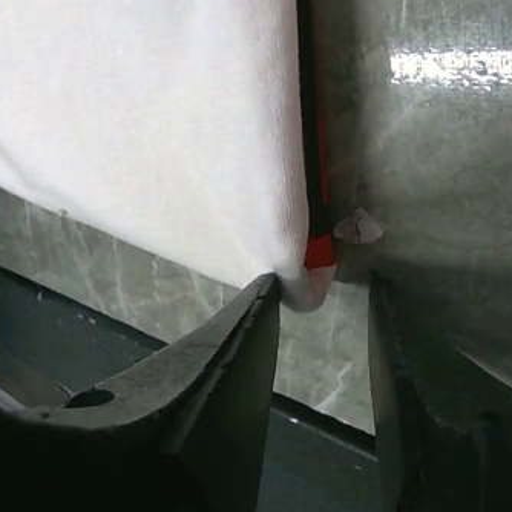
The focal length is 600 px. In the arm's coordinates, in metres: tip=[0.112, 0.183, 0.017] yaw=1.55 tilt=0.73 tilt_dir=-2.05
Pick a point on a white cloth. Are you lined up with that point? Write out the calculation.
White cloth: at (77, 16)
Where the gripper would land, going straight down: (332, 282)
Offset right in the image ≈ -0.078 m
Offset up in the image ≈ 0.054 m
Image right, in the arm's axes = (cos(yaw), sin(yaw)) = (cos(1.55), sin(1.55)) = (0.021, 1.000)
Image up, in the arm's axes = (-sin(yaw), cos(yaw)) = (-1.000, 0.021)
Move = offset right * image right + offset up * image up = -0.078 * (0.021, 1.000) + 0.054 * (-1.000, 0.021) = (-0.056, -0.077) m
Goal = tip + move = (0.112, 0.183) + (-0.056, -0.077) = (0.056, 0.106) m
Distance to move = sqrt((-0.056)^2 + (-0.077)^2) = 0.095 m
Lined up (within 0.02 m)? 0.095 >= 0.02, so no
